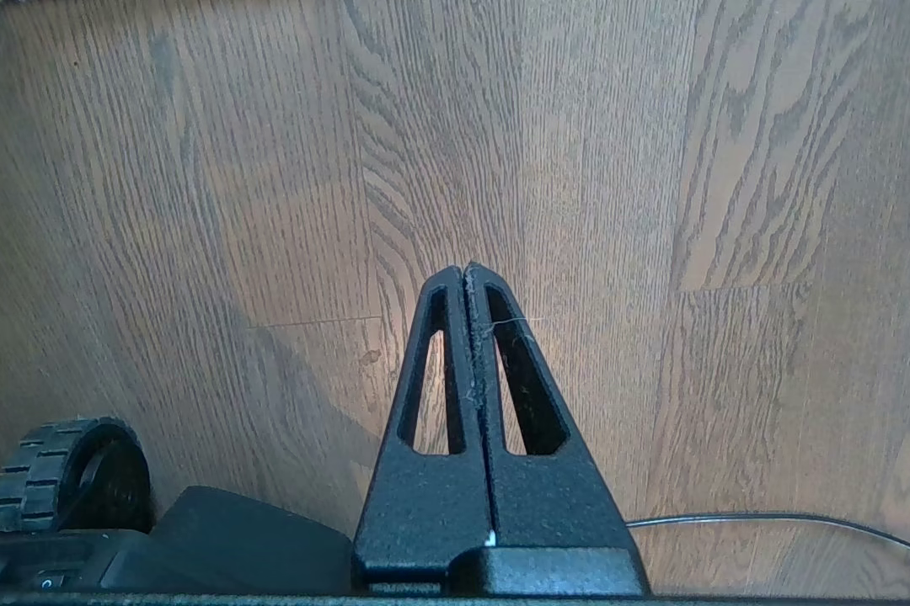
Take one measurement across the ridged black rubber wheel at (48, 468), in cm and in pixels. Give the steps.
Physical span: about 6.3 cm
Endpoints: (19, 442), (75, 493)
Span in the image = sqrt((75 - 19)^2 + (493 - 442)^2) = 76 px
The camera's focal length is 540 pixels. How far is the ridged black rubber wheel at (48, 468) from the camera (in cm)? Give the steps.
Distance = focal length * physical span / span in the image = 540 * 6.3 / 76 = 44.8 cm
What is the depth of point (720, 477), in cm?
53.7
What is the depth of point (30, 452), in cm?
43.4
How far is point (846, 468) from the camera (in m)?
0.540
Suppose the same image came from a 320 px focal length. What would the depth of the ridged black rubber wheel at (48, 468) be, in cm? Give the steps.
Distance = focal length * physical span / span in the image = 320 * 6.3 / 76 = 26.5 cm
